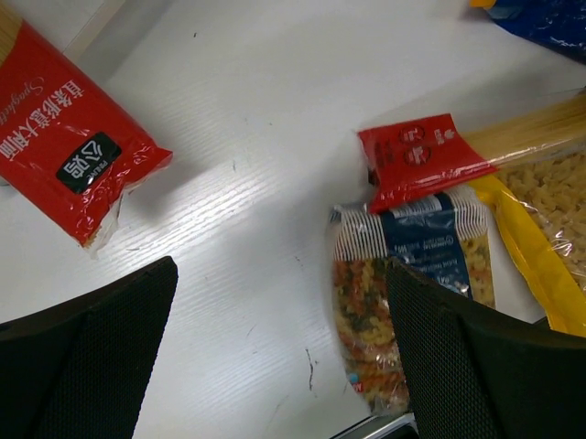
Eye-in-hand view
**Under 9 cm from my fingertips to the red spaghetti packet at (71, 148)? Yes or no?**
No

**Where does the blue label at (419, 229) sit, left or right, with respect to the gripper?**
Right

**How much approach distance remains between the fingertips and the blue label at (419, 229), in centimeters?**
9.3 cm

